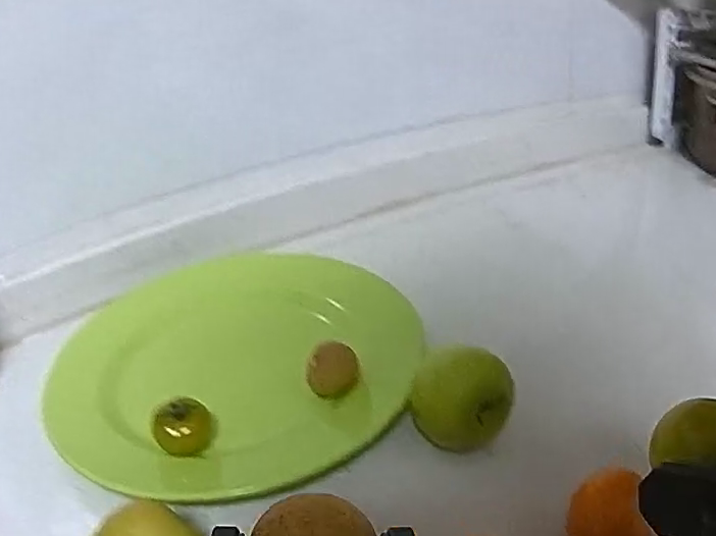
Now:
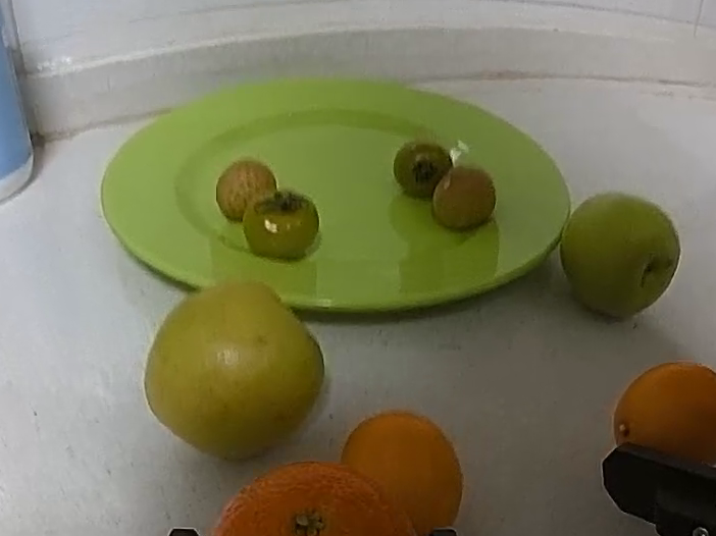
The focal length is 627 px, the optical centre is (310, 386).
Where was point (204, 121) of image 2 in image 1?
[121, 323]
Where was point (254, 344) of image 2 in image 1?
out of view
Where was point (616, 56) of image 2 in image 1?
[494, 158]
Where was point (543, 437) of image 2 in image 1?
out of view
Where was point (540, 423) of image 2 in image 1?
out of view
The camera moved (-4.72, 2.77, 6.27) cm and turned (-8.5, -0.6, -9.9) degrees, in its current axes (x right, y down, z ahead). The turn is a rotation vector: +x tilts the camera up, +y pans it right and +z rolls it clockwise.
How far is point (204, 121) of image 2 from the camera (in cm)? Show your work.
Match in image 1: (121, 323)
Lens distortion: too large to triangulate
Depth ≈ 32.3 cm
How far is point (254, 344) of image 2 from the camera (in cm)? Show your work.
Match in image 1: out of view, so can't triangulate
Depth ≈ 16.3 cm
